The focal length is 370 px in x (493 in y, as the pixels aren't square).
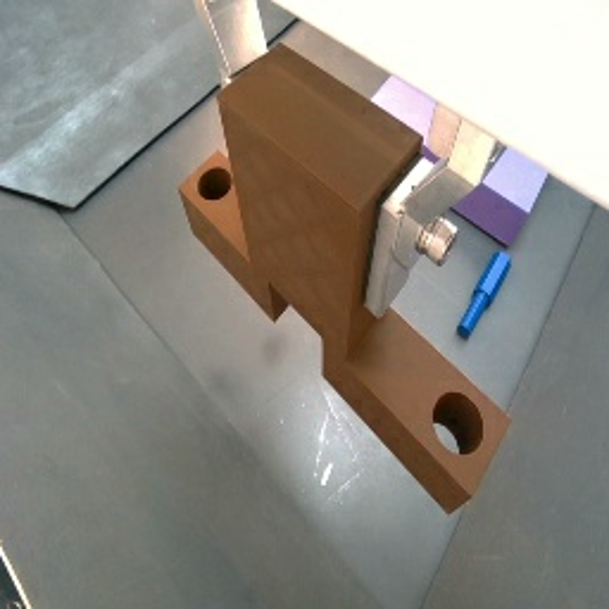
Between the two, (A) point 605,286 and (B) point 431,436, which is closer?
(B) point 431,436

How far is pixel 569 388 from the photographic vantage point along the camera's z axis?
356 mm

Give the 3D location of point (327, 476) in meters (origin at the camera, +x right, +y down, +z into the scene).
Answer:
(0.029, 0.130, 0.371)

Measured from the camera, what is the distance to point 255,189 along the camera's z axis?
135 mm

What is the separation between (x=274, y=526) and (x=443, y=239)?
0.27 metres

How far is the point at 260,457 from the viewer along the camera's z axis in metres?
0.38

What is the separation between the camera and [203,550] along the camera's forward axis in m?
0.28

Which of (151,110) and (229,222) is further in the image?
(151,110)

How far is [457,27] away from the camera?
2.54 inches

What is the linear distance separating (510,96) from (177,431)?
0.34 meters

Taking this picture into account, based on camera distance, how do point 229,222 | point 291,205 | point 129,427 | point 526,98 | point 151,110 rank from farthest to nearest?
point 151,110 → point 129,427 → point 229,222 → point 291,205 → point 526,98

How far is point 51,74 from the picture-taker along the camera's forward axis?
48.6 centimetres

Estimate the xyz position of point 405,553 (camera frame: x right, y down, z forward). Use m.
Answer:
(0.101, 0.174, 0.344)

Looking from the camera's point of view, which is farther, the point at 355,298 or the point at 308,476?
the point at 308,476

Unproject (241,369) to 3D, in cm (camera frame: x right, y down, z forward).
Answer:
(-6.3, 5.5, 41.6)

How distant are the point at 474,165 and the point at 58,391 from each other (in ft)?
1.10

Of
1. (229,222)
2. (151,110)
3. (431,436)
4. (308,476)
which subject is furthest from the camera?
(151,110)

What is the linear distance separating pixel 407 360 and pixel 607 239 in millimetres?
440

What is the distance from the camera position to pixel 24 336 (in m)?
0.33

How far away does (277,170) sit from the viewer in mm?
118

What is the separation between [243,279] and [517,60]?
0.520ft

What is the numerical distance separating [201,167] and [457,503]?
0.583ft

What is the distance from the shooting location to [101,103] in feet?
1.70
